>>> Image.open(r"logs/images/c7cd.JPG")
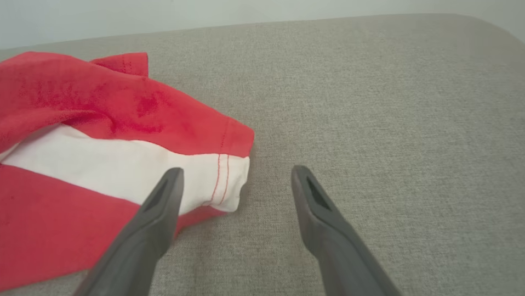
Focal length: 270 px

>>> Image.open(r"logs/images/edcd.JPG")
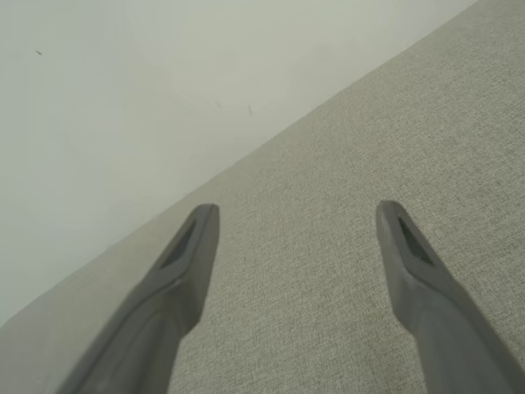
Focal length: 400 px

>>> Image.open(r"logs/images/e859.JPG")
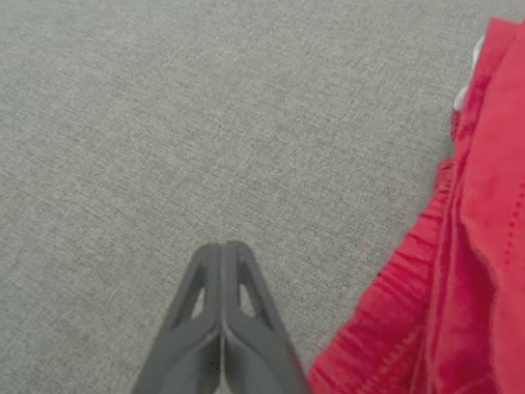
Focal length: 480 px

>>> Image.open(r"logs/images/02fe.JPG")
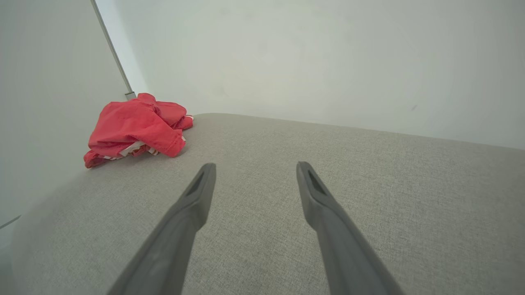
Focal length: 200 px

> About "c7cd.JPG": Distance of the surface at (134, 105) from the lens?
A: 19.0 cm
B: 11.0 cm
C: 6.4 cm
A
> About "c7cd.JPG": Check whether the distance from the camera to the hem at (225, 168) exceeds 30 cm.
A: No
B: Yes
A
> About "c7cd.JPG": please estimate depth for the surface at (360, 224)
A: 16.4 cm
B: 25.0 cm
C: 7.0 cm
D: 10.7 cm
A
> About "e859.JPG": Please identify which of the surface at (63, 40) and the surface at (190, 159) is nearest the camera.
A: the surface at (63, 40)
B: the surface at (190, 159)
B
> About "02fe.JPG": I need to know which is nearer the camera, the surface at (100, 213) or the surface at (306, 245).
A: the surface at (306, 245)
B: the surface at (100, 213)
A
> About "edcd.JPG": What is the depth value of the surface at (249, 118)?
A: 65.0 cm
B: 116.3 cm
A
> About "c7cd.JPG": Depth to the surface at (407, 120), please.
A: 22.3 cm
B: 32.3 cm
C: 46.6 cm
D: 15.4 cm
A
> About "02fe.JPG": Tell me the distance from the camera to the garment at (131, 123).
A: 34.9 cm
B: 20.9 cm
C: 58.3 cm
A
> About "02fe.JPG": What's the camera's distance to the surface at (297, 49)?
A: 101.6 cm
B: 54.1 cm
B
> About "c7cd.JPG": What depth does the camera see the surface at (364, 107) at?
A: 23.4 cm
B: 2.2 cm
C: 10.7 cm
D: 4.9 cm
A
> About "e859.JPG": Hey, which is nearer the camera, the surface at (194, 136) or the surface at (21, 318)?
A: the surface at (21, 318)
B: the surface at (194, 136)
A
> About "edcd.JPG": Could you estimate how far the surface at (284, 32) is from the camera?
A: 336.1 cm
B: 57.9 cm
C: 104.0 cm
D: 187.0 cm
B
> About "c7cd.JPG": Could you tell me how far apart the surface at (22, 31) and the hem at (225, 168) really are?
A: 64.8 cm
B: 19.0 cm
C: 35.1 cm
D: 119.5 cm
A
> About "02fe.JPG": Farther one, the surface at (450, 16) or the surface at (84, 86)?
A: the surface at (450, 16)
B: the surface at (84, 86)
B
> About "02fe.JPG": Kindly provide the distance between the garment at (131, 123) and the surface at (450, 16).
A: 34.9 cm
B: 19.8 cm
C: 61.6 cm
C
